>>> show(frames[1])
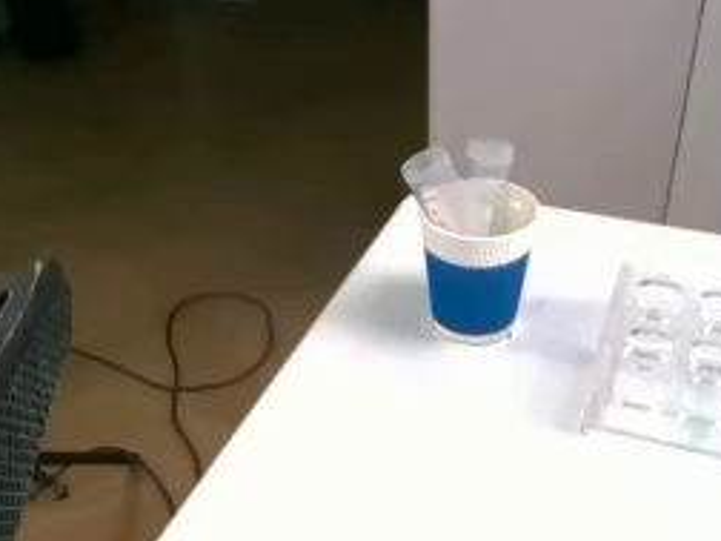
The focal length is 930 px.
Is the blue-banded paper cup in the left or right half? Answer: right
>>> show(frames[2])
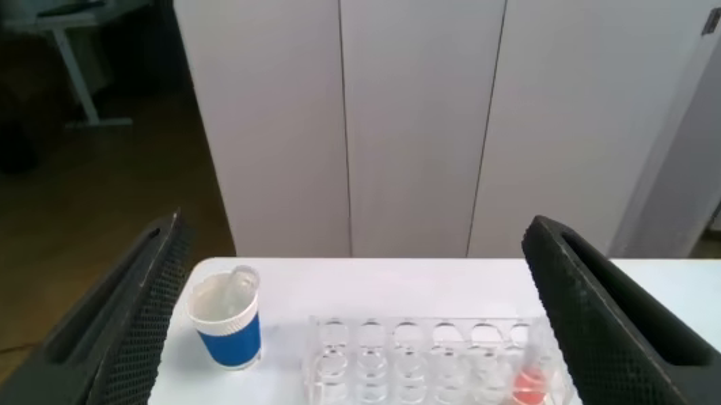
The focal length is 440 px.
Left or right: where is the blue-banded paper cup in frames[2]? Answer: left
